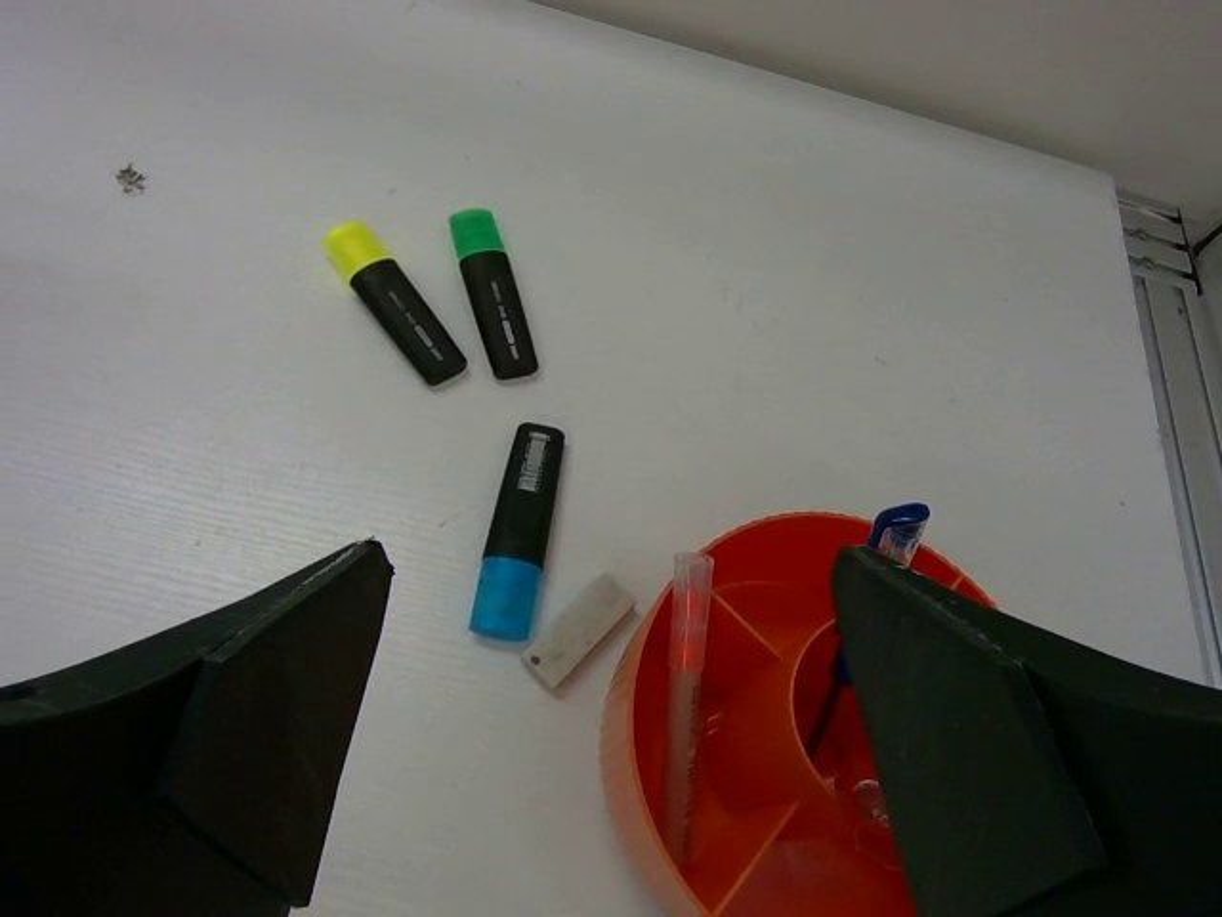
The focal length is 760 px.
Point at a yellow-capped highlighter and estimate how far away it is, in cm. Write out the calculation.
Position in the image: (358, 256)
Opposite edges: (375, 317), (413, 287)
Size in pixels = √((413 − 375)² + (317 − 287)²) = 48 px
True size ≈ 2.4 cm
Distance = focal length × true size ÷ size in pixels = 760 × 2.4 ÷ 48 = 38.0 cm
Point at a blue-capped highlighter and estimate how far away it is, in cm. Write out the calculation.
Position in the image: (516, 549)
Opposite edges: (497, 639), (540, 427)
Size in pixels = √((540 − 497)² + (639 − 427)²) = 216 px
True size ≈ 10.3 cm
Distance = focal length × true size ÷ size in pixels = 760 × 10.3 ÷ 216 = 36.2 cm
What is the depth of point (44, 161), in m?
0.407
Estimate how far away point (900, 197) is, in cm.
50.6
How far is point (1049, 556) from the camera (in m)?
0.392
